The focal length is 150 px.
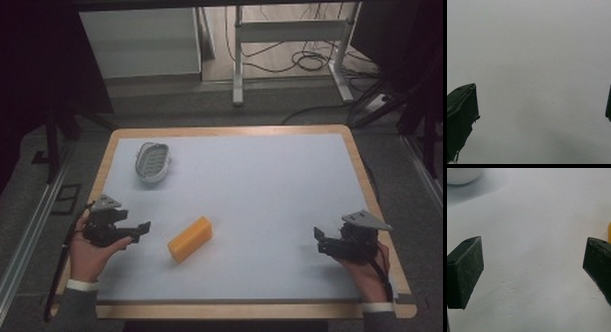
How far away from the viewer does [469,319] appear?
13.6cm

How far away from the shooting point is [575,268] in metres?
0.18

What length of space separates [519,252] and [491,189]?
108 millimetres

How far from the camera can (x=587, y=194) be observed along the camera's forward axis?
24.0cm

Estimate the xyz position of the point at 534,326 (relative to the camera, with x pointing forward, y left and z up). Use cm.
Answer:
(14.2, -0.5, -7.3)

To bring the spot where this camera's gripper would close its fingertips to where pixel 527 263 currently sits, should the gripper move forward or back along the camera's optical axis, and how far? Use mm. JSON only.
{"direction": "forward", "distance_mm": 63}

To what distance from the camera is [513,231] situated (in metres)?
0.19

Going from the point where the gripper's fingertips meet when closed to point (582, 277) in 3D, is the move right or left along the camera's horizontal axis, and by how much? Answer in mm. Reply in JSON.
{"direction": "right", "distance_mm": 60}

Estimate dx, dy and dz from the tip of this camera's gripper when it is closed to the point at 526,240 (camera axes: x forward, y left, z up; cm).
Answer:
(7.6, 0.4, 0.7)

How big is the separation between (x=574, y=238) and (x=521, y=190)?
0.11 m

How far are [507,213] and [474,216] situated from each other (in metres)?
0.04

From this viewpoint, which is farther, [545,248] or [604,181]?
[604,181]

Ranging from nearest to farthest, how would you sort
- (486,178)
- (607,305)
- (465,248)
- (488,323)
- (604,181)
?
(465,248) < (488,323) < (607,305) < (486,178) < (604,181)

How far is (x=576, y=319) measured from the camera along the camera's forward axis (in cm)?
15.1

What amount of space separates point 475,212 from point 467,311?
121 mm

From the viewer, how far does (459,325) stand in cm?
13.3

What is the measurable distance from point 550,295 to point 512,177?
186mm

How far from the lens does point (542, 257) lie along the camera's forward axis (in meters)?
0.18

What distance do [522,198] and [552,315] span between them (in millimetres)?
160

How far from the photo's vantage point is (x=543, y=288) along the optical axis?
0.526 feet

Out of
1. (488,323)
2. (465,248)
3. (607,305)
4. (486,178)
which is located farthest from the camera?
(486,178)

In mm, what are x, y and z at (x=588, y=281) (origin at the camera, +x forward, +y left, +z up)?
(172, -68, -36)

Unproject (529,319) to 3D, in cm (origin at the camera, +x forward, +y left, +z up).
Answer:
(14.4, 0.0, -6.8)

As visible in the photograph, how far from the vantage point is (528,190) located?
225 millimetres

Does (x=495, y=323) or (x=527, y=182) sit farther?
(x=527, y=182)

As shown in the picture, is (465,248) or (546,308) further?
(546,308)

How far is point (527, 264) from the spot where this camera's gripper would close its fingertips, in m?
0.07
